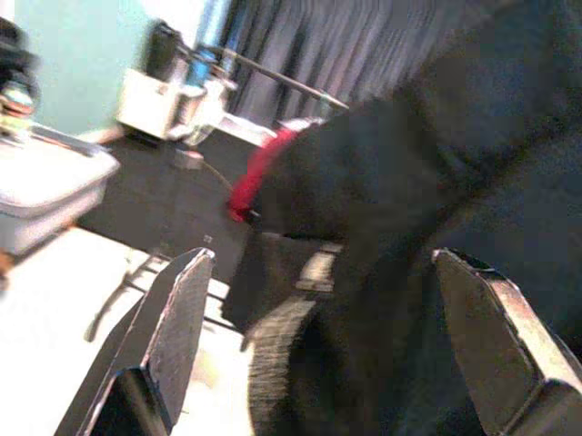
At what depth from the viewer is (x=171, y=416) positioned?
0.076m

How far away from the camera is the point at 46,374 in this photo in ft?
2.971

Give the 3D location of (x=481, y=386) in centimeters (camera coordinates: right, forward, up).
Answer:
(4.2, 8.2, -3.8)

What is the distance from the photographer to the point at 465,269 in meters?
0.094

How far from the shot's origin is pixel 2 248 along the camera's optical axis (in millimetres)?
957

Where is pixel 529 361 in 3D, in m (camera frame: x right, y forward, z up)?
(0.044, 0.069, -0.027)

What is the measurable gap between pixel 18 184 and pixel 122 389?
3.544ft

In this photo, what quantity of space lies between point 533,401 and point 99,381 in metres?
0.077

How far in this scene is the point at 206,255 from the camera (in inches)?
4.16

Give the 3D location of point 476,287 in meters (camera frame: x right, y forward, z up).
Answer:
(0.043, 0.087, -0.017)

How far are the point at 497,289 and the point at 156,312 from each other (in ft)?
0.242

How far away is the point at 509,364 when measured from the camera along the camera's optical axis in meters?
0.073

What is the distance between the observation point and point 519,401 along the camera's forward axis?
0.069 metres

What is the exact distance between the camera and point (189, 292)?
9.1 centimetres

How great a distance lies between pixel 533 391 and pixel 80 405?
0.258 ft

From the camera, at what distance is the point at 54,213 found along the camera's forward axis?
101.1 centimetres
